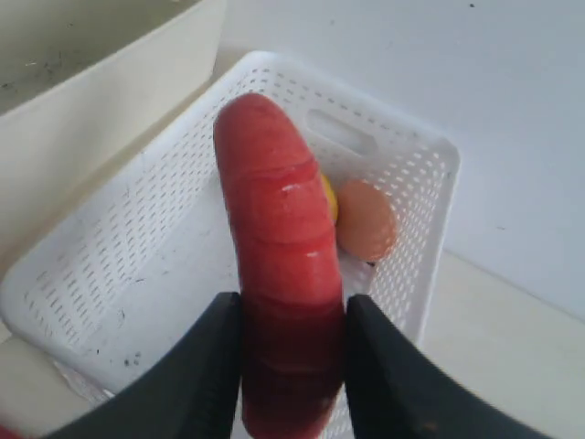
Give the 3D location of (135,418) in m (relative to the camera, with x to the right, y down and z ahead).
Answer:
(-0.021, 0.030, 0.063)

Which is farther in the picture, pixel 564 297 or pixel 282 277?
pixel 564 297

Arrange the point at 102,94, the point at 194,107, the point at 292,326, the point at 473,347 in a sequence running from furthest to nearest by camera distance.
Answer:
the point at 473,347, the point at 194,107, the point at 102,94, the point at 292,326

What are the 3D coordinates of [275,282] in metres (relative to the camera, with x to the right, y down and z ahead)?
(-0.003, 0.018, 0.098)

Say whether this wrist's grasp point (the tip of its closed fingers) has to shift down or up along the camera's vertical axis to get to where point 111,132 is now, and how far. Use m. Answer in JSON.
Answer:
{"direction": "up", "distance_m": 0.062}

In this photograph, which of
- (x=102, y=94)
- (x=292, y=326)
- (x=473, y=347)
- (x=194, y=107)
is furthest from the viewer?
(x=473, y=347)

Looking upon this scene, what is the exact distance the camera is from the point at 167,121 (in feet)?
0.789

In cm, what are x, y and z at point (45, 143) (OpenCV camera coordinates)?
(-8.4, -2.0, 15.6)

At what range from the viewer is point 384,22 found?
24.9 cm

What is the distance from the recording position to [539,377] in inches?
11.50

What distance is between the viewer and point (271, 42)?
0.287 meters

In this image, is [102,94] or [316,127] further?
[316,127]

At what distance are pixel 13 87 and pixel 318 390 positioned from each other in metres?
0.341

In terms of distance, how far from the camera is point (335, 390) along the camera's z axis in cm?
7.4

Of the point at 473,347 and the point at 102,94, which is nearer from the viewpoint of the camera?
the point at 102,94

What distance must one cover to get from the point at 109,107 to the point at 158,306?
0.121 meters

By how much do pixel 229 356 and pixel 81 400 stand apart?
0.550 ft

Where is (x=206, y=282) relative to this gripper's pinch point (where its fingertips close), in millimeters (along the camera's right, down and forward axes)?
(-50, 16, 150)

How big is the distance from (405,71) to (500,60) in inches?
1.97

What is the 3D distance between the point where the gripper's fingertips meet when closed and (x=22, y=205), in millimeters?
112

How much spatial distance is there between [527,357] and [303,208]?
0.271m

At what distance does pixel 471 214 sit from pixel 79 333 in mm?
250

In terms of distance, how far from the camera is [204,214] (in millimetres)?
300

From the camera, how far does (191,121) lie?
0.776ft

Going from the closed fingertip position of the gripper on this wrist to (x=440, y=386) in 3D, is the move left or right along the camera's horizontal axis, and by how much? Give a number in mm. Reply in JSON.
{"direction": "right", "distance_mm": 25}

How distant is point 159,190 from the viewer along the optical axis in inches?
9.44

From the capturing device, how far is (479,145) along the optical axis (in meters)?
0.274
